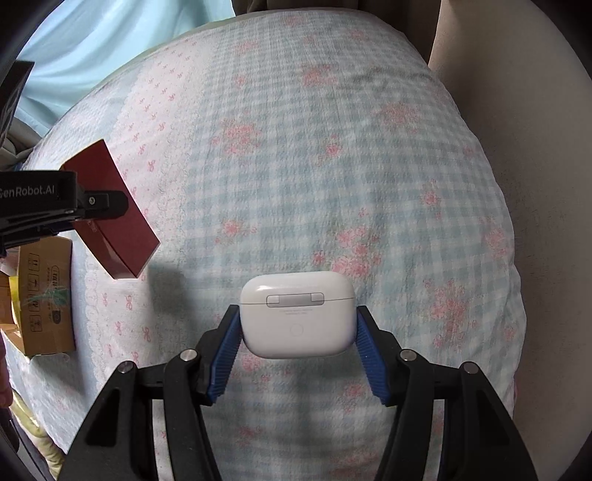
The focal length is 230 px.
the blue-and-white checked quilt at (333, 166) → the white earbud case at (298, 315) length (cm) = 13.5
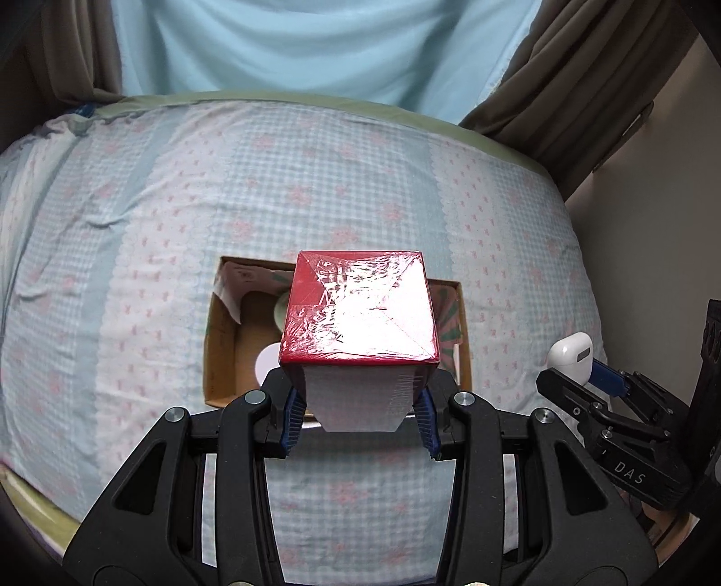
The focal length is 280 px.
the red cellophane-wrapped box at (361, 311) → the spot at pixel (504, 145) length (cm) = 88.9
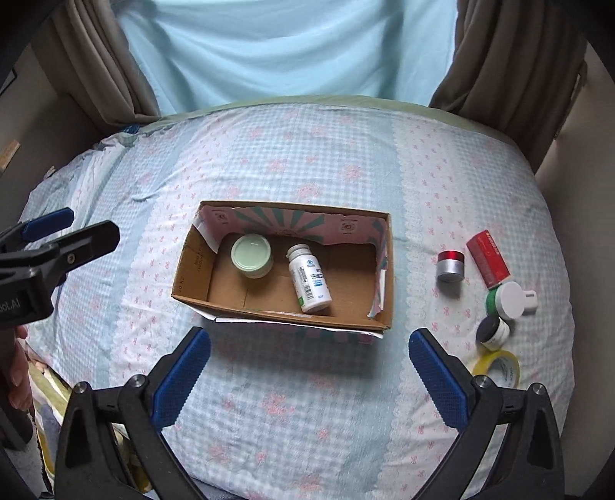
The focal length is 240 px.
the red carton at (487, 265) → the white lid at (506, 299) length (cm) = 7.6
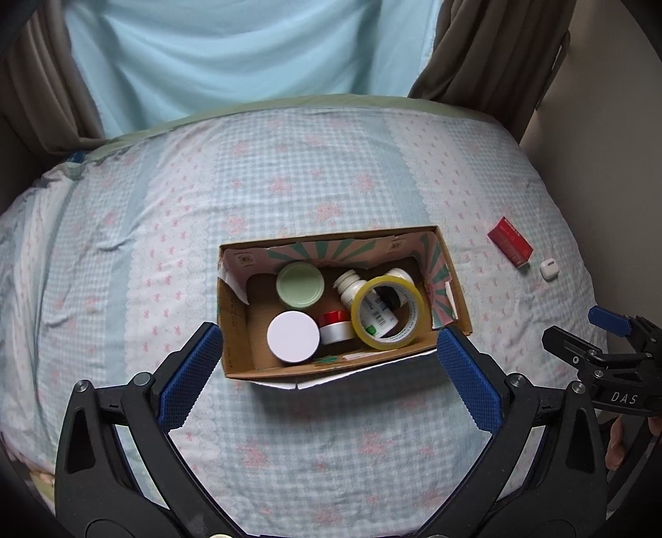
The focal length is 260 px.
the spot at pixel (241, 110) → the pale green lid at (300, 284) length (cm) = 53.3
